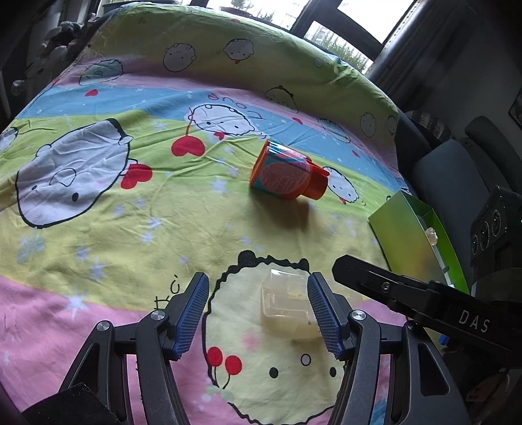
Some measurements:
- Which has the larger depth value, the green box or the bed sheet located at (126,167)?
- The green box is the more distant one.
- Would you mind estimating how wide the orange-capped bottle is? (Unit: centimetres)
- Best guess: 5.4 centimetres.
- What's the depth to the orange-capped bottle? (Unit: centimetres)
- Its depth is about 19.8 centimetres.
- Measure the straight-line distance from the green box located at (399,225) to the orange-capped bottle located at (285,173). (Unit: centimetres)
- ~17.8 centimetres
